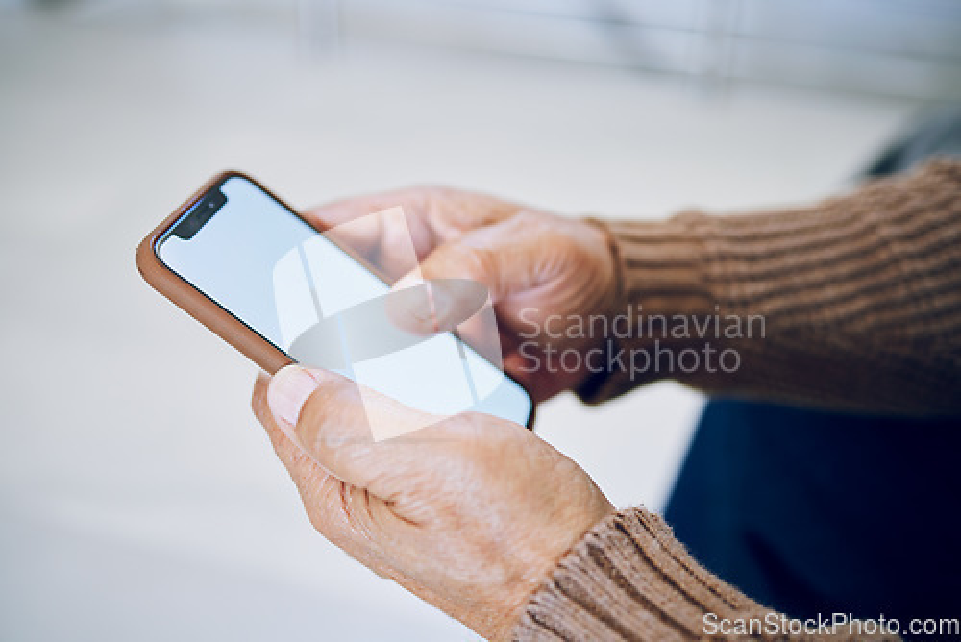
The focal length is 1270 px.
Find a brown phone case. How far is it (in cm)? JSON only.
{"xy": [206, 302], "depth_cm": 38.5}
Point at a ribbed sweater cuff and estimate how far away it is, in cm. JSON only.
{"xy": [654, 287], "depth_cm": 51.8}
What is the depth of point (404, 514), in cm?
37.0
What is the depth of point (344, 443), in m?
0.365
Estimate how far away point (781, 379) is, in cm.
53.7
